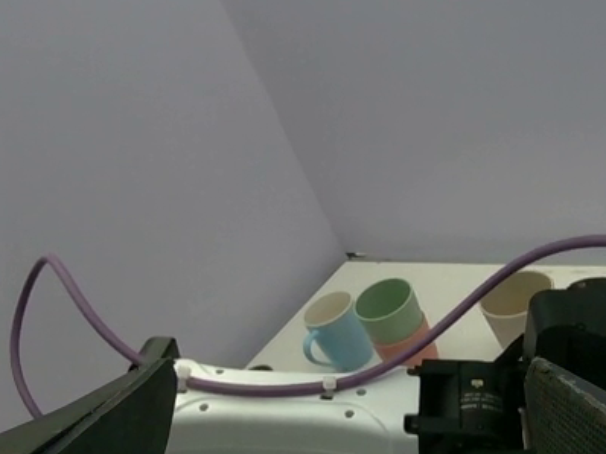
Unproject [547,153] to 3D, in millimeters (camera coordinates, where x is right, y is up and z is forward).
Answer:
(345, 105, 830)

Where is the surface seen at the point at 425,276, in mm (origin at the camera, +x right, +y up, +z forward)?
(213, -86, 1027)

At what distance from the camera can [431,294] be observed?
38.14 inches

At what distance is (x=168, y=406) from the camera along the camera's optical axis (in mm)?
142

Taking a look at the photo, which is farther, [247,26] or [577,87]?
[247,26]

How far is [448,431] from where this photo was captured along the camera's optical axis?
331mm

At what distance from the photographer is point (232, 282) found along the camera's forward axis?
42.81 inches

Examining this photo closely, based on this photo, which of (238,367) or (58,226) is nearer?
(58,226)

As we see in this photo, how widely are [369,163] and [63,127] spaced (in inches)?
19.48

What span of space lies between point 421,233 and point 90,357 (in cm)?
59.2

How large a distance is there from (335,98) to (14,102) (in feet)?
1.59

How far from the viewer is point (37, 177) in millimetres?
881

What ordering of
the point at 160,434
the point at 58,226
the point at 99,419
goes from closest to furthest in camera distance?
1. the point at 99,419
2. the point at 160,434
3. the point at 58,226

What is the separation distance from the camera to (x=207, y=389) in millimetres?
380

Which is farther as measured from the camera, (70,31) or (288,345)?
(288,345)

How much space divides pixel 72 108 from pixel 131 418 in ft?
2.88

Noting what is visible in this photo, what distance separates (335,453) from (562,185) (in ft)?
2.07

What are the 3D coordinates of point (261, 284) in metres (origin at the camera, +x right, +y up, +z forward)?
(-0.077, -0.108, 1.130)

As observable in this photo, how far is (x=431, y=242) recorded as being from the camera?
42.56 inches

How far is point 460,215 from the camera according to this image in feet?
3.28

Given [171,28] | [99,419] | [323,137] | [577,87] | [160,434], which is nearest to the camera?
[99,419]

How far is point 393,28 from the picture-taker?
2.909 ft

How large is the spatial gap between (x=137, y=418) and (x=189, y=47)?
1.00 metres
